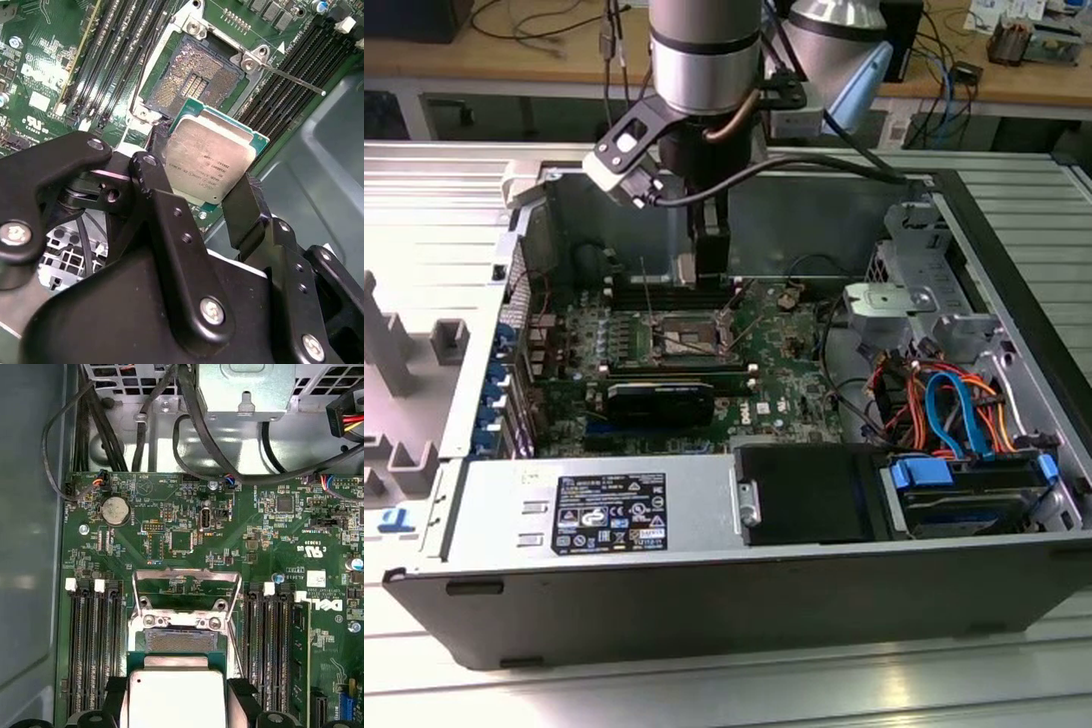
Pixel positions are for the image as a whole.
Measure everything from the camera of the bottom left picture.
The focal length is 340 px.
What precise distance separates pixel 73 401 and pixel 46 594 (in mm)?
136

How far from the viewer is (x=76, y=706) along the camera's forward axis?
241 millimetres

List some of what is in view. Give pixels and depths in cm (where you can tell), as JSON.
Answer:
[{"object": "metal drive cage", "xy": [247, 368], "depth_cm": 17.6}, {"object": "cpu cover", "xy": [186, 574]}]

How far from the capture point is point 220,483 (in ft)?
0.837

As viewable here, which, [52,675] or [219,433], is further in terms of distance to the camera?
[219,433]

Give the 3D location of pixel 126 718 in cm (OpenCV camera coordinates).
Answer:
(-2.3, 7.1, 13.9)

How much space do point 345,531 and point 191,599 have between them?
12.0cm

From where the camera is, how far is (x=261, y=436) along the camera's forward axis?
271 mm

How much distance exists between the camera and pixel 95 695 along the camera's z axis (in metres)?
0.241

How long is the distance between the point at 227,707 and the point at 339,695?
13.5cm

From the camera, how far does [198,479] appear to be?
0.251 meters

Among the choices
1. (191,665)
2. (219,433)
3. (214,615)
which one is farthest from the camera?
(219,433)

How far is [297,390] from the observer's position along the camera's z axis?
0.258 m

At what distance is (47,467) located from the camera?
0.701 feet

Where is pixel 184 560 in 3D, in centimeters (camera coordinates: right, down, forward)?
(0.1, 1.0, 25.1)

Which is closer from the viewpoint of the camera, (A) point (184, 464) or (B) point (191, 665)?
(B) point (191, 665)

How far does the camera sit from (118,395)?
263 millimetres

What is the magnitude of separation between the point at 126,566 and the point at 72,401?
12.3 cm
